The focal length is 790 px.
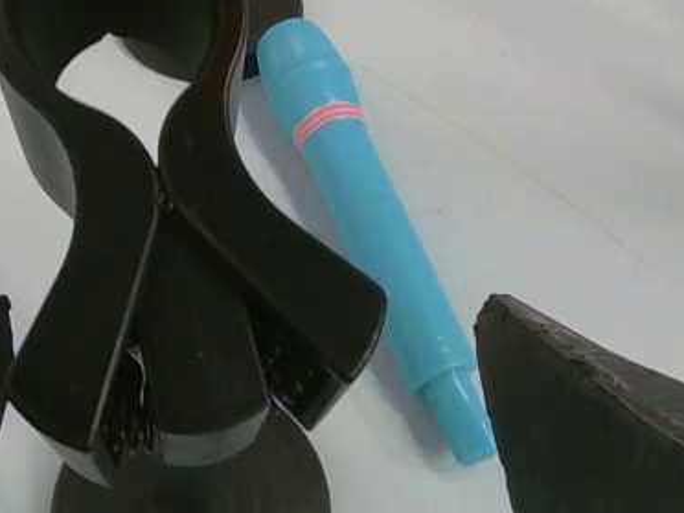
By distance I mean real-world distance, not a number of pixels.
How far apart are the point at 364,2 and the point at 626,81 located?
0.523 feet

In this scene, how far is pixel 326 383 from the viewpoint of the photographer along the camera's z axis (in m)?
0.11

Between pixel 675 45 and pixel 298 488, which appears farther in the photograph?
pixel 675 45

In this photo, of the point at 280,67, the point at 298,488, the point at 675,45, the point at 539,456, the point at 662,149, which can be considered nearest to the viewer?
the point at 539,456

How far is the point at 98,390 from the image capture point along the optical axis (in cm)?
10.0

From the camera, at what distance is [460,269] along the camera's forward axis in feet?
1.29

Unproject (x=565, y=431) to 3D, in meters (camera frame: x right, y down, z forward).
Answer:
(0.030, 0.024, 0.113)

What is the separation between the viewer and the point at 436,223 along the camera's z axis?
1.331 feet

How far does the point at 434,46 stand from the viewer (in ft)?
1.54

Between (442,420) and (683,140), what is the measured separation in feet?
0.76

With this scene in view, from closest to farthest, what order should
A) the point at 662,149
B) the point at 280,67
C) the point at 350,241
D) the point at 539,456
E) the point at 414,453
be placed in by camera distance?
the point at 539,456, the point at 414,453, the point at 350,241, the point at 280,67, the point at 662,149

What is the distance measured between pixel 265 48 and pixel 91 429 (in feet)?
1.09

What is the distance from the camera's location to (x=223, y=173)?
118 millimetres

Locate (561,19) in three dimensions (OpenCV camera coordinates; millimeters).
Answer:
(133, -146, 497)

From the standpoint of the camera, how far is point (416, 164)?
1.389ft

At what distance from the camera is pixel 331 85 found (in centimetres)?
38.9

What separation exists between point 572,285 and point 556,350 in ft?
0.96

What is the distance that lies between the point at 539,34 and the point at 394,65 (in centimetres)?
9.7

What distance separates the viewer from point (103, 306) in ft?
0.34

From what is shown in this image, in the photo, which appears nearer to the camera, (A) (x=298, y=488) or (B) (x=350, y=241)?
(A) (x=298, y=488)

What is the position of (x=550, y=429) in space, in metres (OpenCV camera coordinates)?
(0.030, 0.025, 0.120)

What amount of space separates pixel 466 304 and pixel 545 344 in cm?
26.5

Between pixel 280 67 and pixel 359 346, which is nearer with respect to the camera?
pixel 359 346
